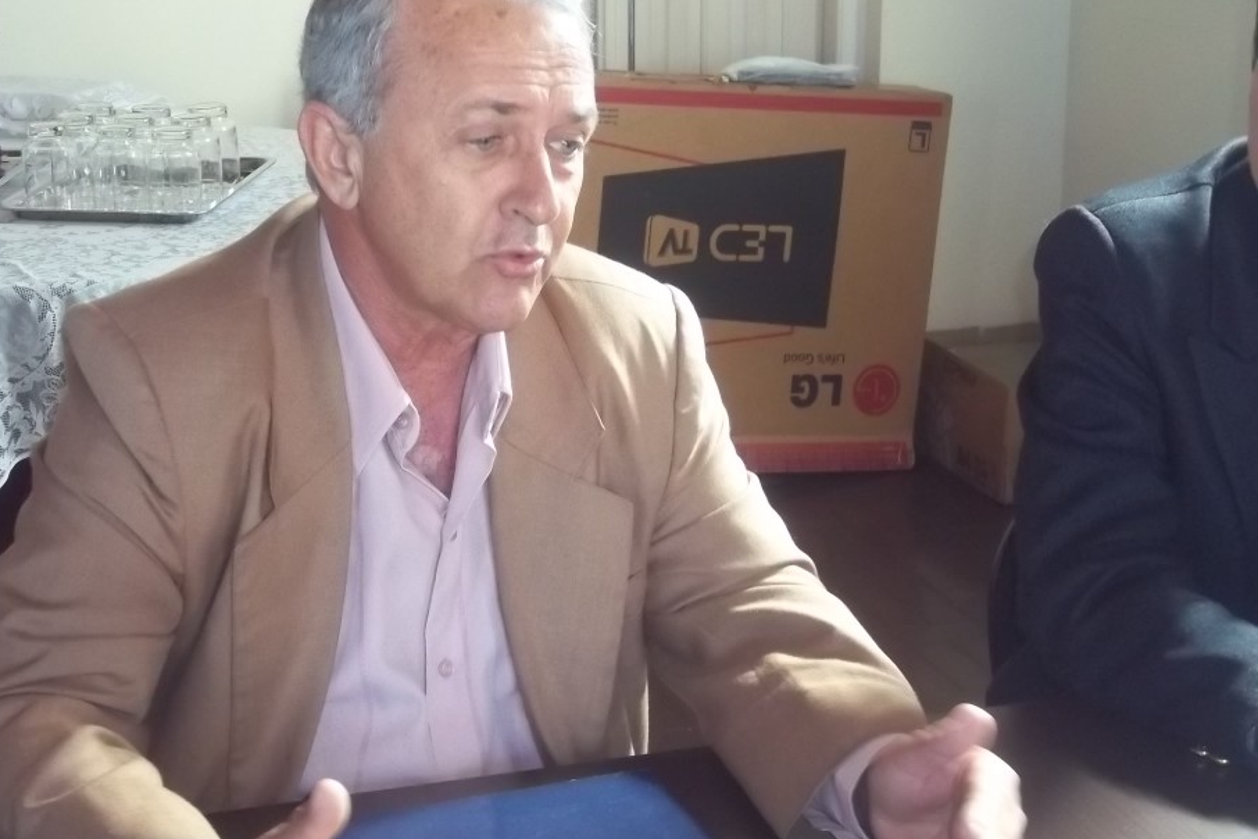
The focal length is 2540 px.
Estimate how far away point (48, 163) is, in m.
3.569
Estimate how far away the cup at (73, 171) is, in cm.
369.7
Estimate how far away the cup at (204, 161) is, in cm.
365.8
